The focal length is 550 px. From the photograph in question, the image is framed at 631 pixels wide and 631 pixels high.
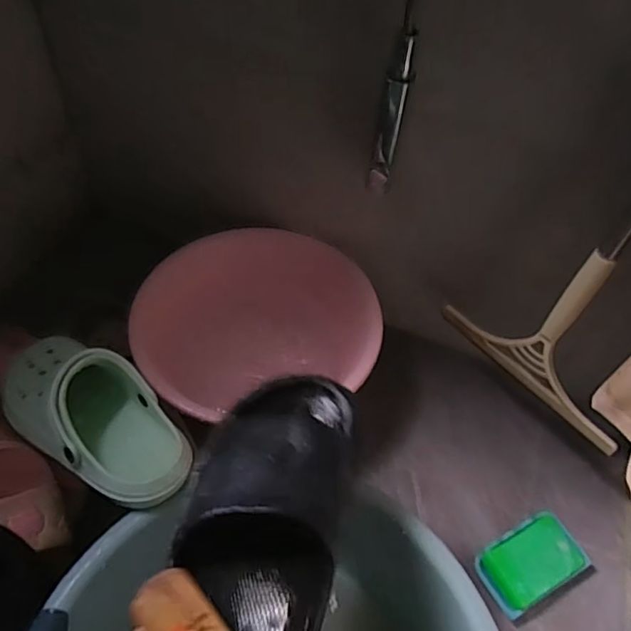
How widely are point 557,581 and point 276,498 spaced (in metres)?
0.427

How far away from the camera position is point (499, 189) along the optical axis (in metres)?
0.600

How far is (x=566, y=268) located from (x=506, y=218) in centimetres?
8.4

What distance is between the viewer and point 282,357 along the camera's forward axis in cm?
77.0

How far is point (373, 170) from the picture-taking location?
601 millimetres

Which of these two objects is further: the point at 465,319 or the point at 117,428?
the point at 465,319

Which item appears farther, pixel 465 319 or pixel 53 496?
pixel 465 319

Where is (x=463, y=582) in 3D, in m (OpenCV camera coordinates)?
(0.127, 0.229, 0.470)

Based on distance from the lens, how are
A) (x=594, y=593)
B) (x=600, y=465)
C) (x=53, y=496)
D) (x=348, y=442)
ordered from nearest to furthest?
(x=348, y=442)
(x=53, y=496)
(x=594, y=593)
(x=600, y=465)

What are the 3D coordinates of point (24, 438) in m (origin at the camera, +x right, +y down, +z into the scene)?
(-0.282, 0.119, 0.532)

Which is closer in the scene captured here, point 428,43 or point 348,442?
point 348,442

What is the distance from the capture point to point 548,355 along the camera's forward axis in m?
0.600

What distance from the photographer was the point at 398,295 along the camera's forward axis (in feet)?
2.569

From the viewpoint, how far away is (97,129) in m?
0.795

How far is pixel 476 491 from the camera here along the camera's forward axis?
2.247 feet

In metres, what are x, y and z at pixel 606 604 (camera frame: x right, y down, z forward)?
(0.328, 0.325, 0.617)

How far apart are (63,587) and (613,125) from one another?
607 millimetres

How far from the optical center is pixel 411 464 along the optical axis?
715 millimetres

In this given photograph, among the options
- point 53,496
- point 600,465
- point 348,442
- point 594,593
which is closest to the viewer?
point 348,442

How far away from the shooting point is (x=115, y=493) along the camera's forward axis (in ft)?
1.560

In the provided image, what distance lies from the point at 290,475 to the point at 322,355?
41.8cm

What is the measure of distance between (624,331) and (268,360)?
0.448 metres

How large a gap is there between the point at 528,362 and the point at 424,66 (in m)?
0.345
